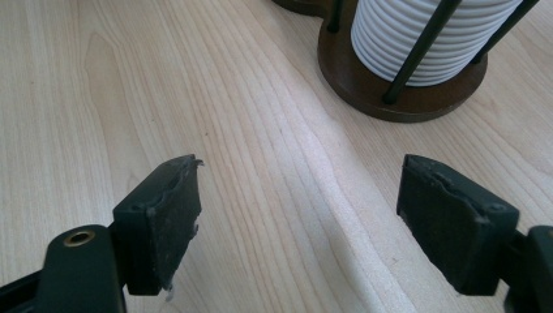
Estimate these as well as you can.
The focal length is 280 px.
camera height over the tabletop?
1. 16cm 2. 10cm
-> 1. 16cm
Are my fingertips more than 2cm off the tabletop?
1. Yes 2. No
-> 1. Yes
